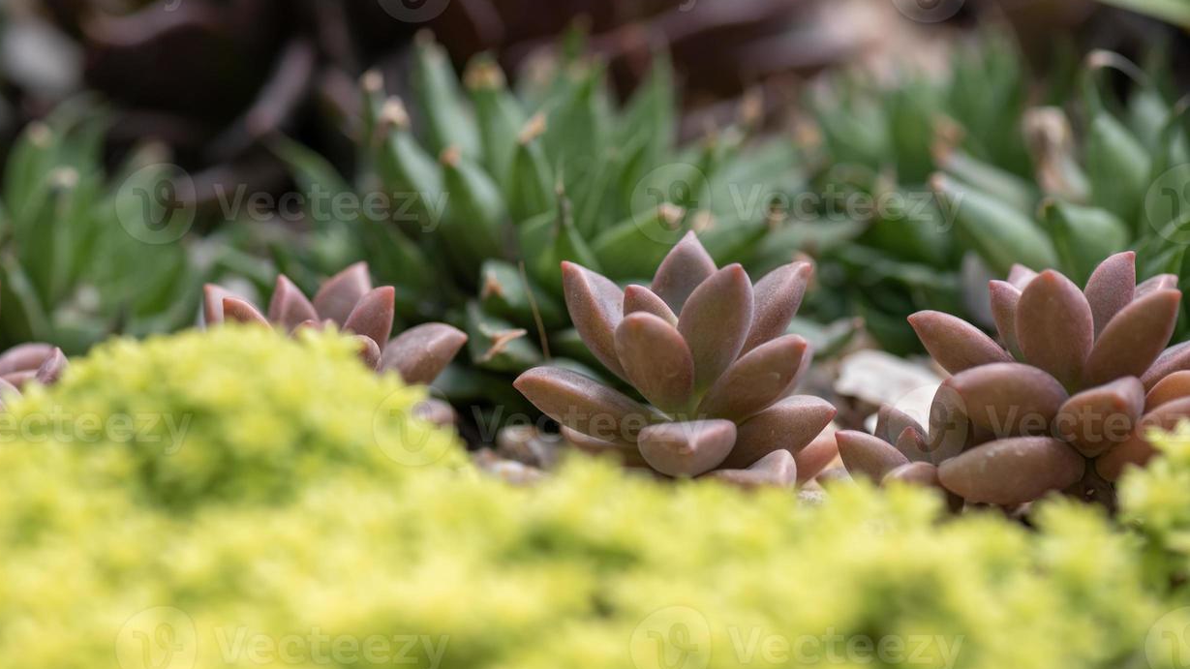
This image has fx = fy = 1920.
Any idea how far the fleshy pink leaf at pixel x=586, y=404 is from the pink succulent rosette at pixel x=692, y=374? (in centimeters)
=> 1.8 cm
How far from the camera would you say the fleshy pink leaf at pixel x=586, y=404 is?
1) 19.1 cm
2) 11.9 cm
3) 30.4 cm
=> 3) 30.4 cm
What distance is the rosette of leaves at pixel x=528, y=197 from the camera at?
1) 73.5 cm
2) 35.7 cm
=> 2) 35.7 cm
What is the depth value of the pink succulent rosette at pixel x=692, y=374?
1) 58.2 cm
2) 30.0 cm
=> 2) 30.0 cm
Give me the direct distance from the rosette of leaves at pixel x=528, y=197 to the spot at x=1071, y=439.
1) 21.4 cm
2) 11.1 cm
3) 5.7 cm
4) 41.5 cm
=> 2) 11.1 cm
